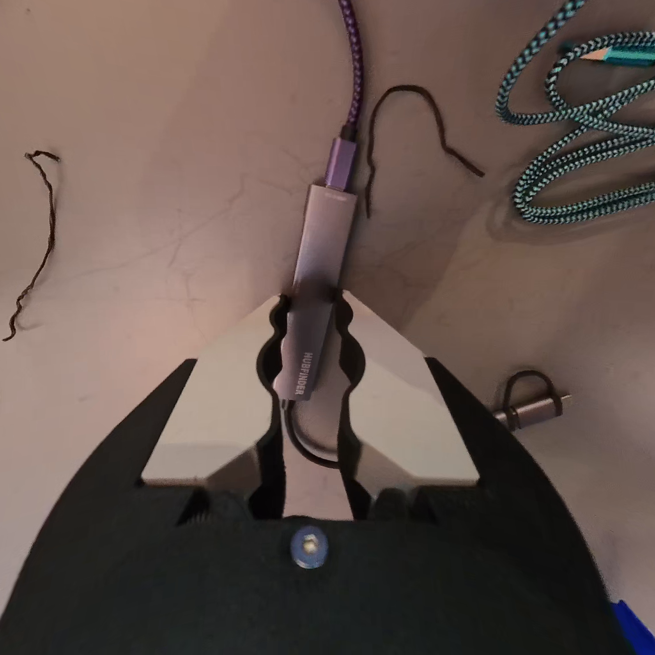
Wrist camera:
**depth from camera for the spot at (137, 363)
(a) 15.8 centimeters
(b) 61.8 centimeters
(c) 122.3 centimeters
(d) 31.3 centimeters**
(a) 15.8 centimeters

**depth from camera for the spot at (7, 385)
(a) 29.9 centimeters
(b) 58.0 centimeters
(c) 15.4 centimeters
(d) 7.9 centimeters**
(c) 15.4 centimeters

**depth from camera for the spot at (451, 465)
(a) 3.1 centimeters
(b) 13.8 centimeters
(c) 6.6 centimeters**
(c) 6.6 centimeters

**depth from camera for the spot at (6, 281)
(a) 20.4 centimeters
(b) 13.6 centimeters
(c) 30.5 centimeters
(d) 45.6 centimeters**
(b) 13.6 centimeters

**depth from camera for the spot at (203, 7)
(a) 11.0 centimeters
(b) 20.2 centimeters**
(a) 11.0 centimeters

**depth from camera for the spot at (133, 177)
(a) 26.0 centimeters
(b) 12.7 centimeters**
(b) 12.7 centimeters

